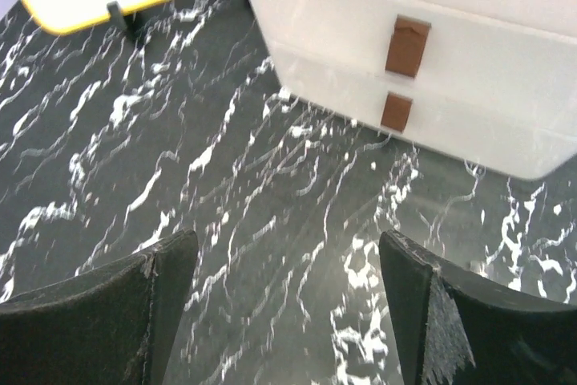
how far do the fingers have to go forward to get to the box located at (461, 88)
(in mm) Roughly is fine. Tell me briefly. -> 119 mm in the pointing direction.
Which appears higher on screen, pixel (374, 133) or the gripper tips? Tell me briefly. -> In the photo, pixel (374, 133) appears higher than the gripper tips.
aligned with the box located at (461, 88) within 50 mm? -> nope
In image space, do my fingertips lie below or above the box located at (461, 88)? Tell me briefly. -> The fingertips appear below the box located at (461, 88) in the frame.
